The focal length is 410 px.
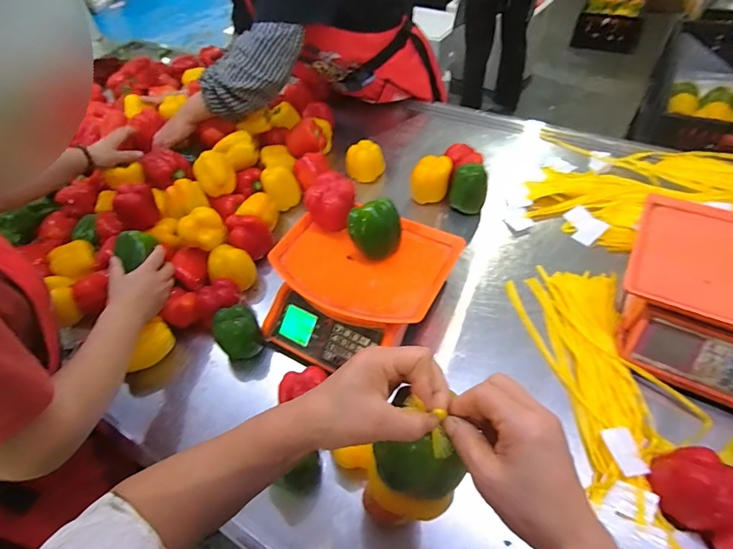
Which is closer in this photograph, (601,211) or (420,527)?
(420,527)

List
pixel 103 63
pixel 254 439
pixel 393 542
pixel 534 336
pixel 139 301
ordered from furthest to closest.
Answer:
pixel 103 63, pixel 534 336, pixel 139 301, pixel 393 542, pixel 254 439

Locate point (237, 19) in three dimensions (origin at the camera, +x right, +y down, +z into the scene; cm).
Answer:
(-33.4, -66.0, 106.0)

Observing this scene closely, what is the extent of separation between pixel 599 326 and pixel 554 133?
1.929 feet

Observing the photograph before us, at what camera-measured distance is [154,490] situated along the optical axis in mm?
349

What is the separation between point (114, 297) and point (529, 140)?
982mm

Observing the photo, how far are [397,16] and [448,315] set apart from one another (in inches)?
33.23

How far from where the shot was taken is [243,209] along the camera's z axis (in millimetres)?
884

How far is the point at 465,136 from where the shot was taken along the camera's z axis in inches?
42.79

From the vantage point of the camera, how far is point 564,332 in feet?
2.326

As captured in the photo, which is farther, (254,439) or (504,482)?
(254,439)

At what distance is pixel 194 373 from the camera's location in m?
0.752

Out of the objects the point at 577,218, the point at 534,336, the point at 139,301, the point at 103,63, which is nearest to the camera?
the point at 139,301

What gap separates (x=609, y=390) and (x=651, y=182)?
0.527 meters

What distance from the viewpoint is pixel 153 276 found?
2.240ft

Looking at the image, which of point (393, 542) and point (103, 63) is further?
point (103, 63)

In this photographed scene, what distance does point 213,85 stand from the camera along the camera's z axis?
87.5cm

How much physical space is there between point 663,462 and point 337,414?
494mm

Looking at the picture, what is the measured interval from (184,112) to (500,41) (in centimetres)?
204.5

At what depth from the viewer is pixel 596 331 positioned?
69.5 cm

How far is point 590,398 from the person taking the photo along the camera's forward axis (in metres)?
0.627

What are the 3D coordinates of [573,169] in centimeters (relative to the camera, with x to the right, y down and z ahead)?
(47.8, -24.3, 96.3)

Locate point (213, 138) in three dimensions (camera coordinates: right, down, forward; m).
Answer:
(-0.379, -0.336, 1.006)
